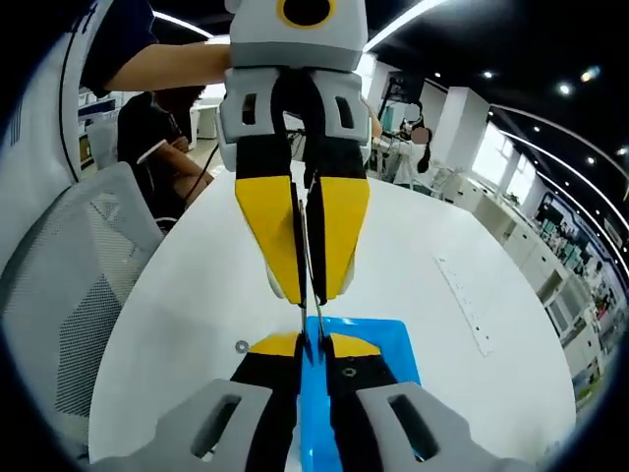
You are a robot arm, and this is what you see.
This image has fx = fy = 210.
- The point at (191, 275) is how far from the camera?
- ~26.0 cm
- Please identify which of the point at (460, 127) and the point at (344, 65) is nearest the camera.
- the point at (344, 65)
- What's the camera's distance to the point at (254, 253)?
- ~33.1 cm
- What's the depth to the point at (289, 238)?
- ~7.4 cm
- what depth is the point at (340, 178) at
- ~8.2 cm
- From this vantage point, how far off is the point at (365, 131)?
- ~9.0 cm
